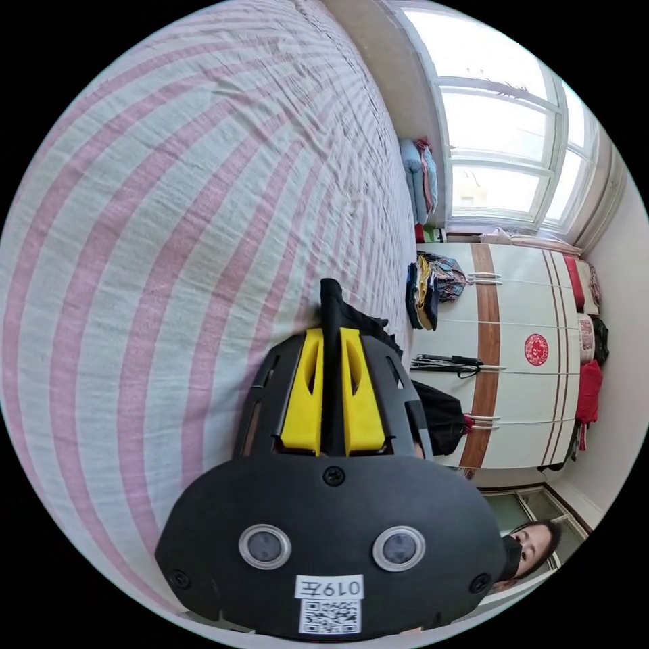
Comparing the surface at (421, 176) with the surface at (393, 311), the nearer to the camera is the surface at (393, 311).
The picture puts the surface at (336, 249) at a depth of 31.7 centimetres.
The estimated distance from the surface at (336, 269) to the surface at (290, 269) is 12.2 centimetres.
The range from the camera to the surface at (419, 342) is 261.7 centimetres.
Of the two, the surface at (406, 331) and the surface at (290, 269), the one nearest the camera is the surface at (290, 269).
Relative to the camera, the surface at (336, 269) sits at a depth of 31.7 centimetres.
